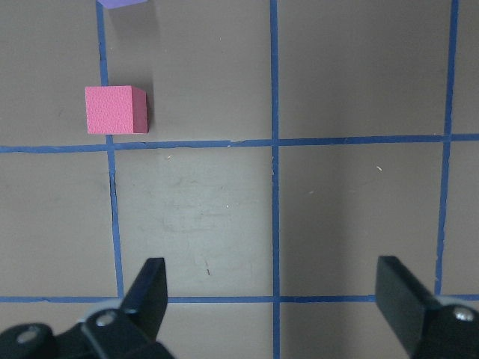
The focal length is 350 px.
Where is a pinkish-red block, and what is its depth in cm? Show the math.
Position in the image: (115, 108)
Edge pixels: (86, 111), (146, 109)
Span in pixels = √((146 - 86)² + (111 - 109)²) = 60 px
True span ≈ 7.8 cm
Depth = focal length · true span / span in pixels = 350 · 7.8 / 60 = 45.5 cm
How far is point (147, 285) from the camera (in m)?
0.120
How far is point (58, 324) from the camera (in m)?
0.552
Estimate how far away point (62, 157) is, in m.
0.514
